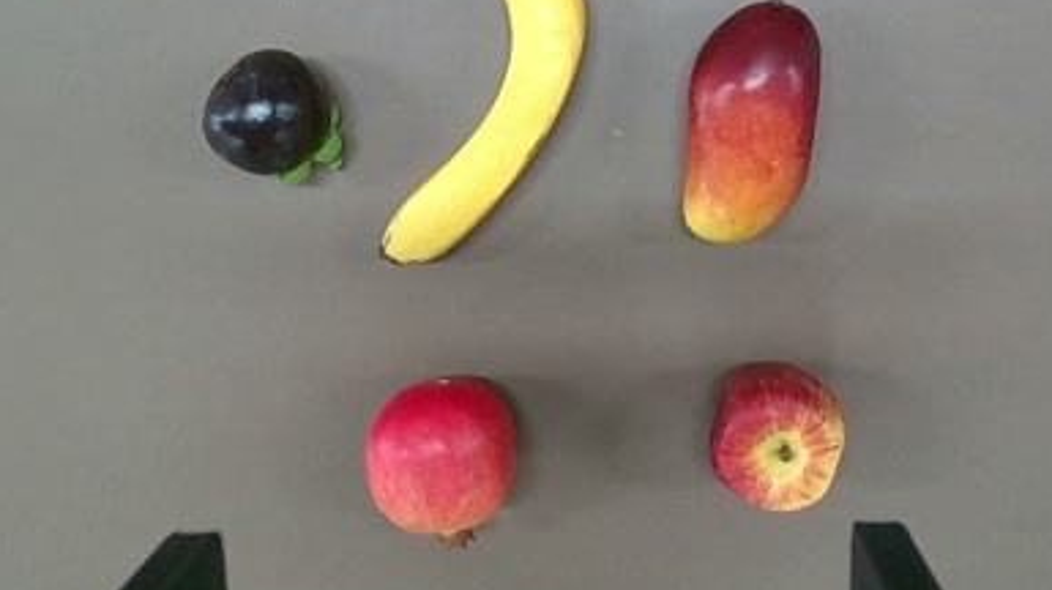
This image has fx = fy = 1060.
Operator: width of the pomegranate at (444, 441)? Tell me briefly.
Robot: It's about 7.3 cm across.
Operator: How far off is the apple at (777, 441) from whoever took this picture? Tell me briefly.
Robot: The camera is 51.8 cm from the apple at (777, 441).
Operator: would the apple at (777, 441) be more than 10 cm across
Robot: No.
